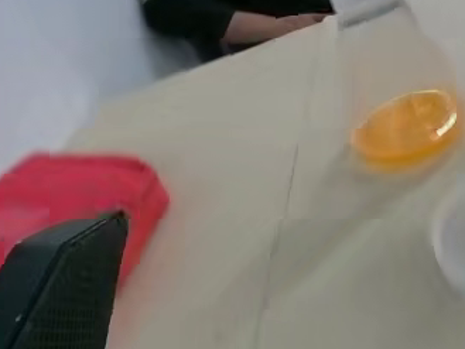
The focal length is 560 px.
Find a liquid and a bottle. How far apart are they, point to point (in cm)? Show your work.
Liquid: pixel (419, 125), depth ≈ 44.6 cm
Bottle: pixel (396, 98), depth ≈ 42.5 cm
Offset in the image plane ≈ 2.9 cm
Depth offset = 44.6 − 42.5 = 2.1 cm
Straight-line distance = √(offset in the image plane² + depth offset²) = √(2.9² + 2.1²) = 3.6 cm
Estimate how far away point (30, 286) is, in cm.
6.8
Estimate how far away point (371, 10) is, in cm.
38.6
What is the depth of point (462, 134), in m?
0.446
